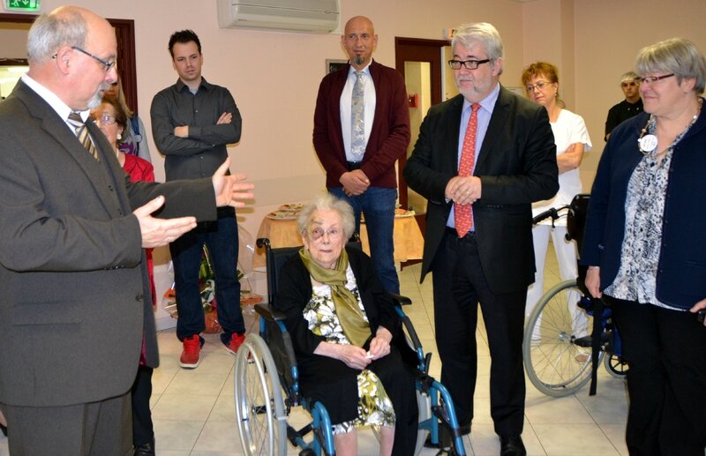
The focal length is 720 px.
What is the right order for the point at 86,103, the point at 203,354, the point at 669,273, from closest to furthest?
the point at 86,103 → the point at 669,273 → the point at 203,354

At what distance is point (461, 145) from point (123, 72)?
300 centimetres

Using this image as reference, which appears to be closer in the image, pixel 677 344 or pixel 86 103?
pixel 86 103

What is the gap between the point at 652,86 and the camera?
94.4 inches

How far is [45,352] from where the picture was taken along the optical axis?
1.78 metres

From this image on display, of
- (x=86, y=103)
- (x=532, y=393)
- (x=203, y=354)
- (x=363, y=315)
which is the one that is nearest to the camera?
(x=86, y=103)

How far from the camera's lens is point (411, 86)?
22.7 feet

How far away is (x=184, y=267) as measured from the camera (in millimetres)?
4168

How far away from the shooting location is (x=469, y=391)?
3.05 metres

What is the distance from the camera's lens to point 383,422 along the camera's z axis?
2.57 metres

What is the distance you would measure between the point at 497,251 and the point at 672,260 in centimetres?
64

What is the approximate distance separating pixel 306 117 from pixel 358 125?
64.5 inches

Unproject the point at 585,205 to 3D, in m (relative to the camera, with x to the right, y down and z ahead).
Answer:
(1.05, -0.10, 3.27)

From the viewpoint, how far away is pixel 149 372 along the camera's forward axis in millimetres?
2889

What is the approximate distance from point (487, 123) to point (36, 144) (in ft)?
5.54

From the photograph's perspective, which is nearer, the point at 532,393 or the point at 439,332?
the point at 439,332

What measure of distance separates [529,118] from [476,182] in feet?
1.10

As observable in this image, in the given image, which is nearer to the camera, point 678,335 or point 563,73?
point 678,335

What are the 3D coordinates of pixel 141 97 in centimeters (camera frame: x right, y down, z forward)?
(-147, -91, 501)

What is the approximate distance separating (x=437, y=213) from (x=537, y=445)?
1.12 metres

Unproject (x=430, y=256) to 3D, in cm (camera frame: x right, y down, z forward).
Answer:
(31, 11, 292)

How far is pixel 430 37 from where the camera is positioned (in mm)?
6902

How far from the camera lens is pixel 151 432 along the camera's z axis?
292 cm
